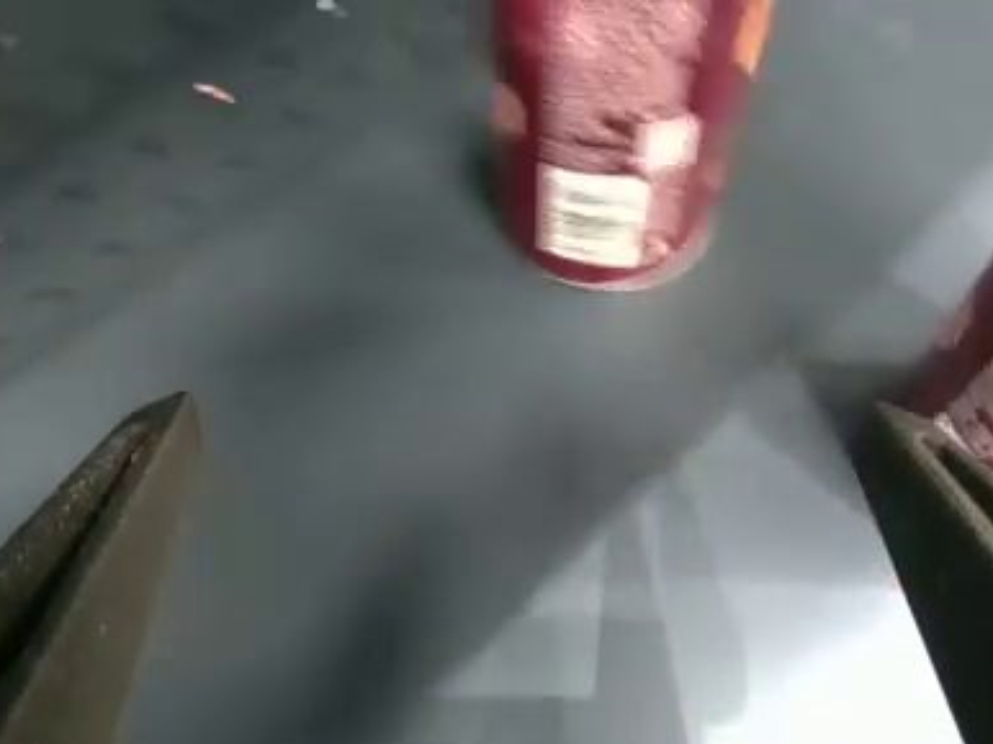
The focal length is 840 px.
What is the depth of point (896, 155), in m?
0.279
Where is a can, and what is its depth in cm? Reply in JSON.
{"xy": [623, 73], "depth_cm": 19.2}
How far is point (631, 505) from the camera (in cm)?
22.9
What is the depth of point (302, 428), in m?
0.246
